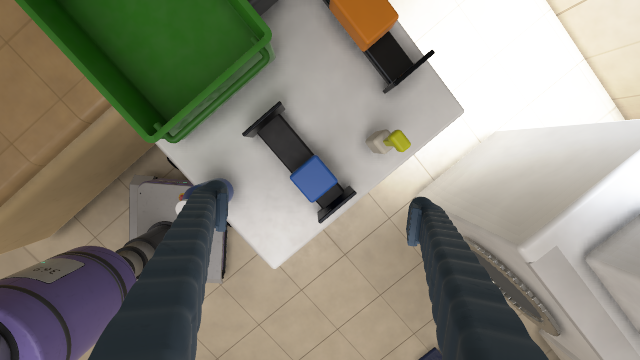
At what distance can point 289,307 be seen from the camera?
1.72 meters

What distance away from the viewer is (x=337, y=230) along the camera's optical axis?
1.67 metres

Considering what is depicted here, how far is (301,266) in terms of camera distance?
1688 mm

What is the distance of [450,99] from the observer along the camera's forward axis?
75.5cm

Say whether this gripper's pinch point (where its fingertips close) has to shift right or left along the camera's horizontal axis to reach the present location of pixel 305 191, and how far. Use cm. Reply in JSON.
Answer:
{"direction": "left", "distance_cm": 3.4}

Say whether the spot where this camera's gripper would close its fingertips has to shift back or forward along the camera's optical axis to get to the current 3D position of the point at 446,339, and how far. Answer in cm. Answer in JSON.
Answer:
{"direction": "back", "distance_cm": 19.6}

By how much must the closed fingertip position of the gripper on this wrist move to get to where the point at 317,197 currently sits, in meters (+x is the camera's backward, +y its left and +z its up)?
(-0.384, 0.005, -0.011)

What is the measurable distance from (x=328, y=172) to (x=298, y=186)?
0.08 metres

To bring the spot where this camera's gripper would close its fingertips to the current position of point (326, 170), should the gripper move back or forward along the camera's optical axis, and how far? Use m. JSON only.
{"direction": "forward", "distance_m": 0.376}

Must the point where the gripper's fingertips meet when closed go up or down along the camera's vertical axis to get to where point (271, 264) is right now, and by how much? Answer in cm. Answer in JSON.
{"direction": "down", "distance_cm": 21.2}

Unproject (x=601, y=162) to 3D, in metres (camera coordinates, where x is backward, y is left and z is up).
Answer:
(-0.866, -0.884, 0.055)

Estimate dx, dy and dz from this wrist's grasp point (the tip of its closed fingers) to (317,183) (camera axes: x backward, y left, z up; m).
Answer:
(-0.379, 0.005, 0.024)

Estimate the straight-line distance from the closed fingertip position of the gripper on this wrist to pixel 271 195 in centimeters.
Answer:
48.9

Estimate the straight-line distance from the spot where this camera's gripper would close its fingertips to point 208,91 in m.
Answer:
0.43

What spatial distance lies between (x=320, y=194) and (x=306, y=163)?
3.32 inches

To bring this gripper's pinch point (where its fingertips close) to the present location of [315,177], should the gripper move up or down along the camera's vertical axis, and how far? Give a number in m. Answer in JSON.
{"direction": "up", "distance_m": 0.039}

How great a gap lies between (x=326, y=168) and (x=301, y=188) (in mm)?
79

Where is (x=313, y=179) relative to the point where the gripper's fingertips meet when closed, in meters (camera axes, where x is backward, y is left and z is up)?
(-0.378, 0.014, 0.034)

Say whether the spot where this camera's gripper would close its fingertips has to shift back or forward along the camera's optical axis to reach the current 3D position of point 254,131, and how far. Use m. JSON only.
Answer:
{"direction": "forward", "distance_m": 0.385}

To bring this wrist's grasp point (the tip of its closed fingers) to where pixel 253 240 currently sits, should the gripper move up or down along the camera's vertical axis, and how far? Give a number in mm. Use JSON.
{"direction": "down", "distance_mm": 140}
